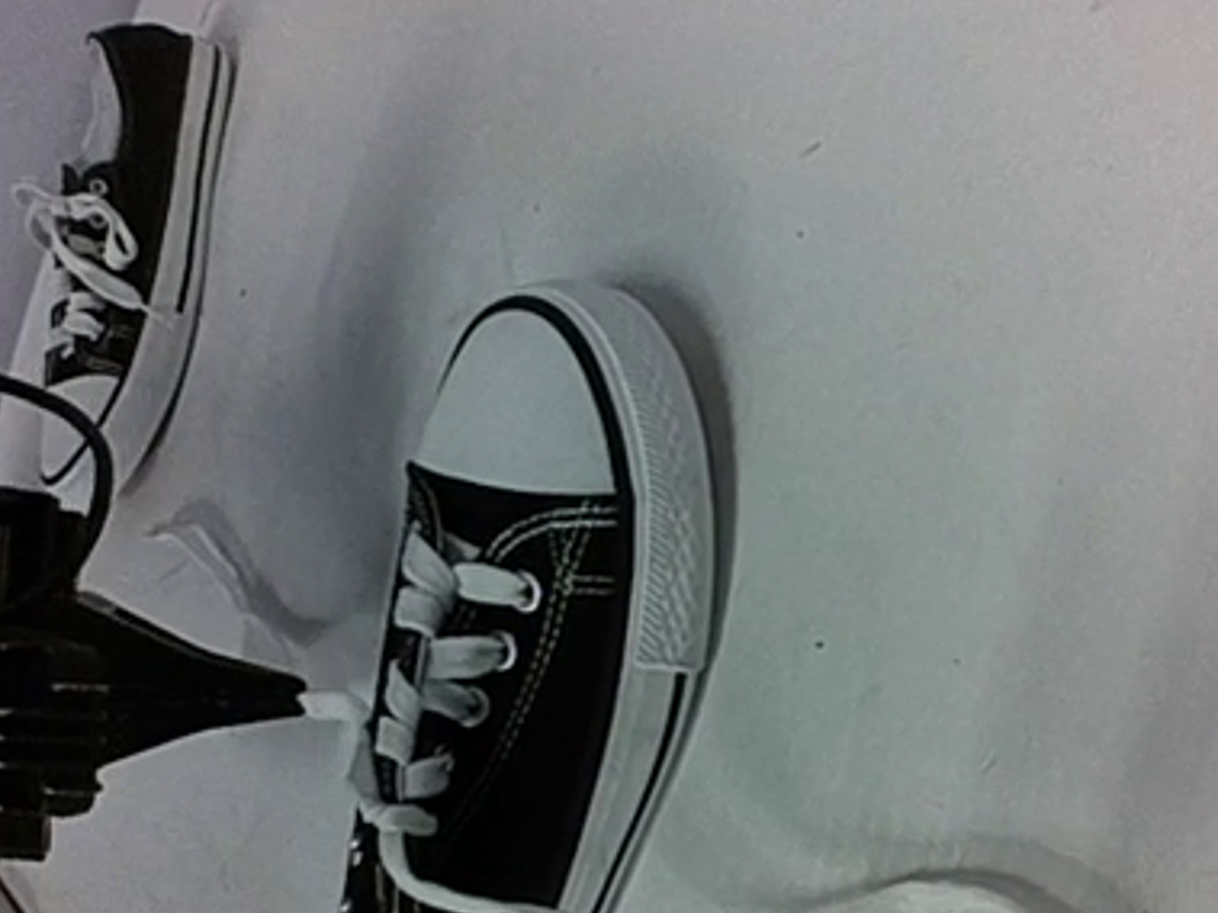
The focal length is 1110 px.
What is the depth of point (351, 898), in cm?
27.3
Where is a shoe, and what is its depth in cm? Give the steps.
Location: (551, 615)
Opposite edges: (373, 743), (661, 789)
Apparent size = √((661 - 373)² + (789 - 743)²) = 292 px
Physical size ≈ 6.7 cm
Distance = focal length · physical size / apparent size = 1110 · 6.7 / 292 = 25.5 cm
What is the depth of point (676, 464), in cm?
24.8
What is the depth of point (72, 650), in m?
0.196
